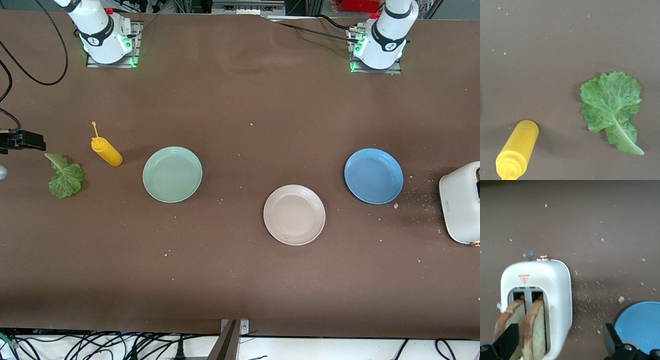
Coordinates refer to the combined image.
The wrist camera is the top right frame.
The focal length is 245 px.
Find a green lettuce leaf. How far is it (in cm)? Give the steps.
Location: (613, 109)
Edge pixels: (609, 73), (613, 145)
Span in pixels = √((613 − 609)² + (145 − 73)²) = 72 px
Real span ≈ 14.0 cm
Depth = focal length × real span / span in pixels = 245 × 14.0 / 72 = 47.6 cm
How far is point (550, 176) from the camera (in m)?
0.536
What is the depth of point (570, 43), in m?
0.434
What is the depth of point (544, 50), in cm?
44.1
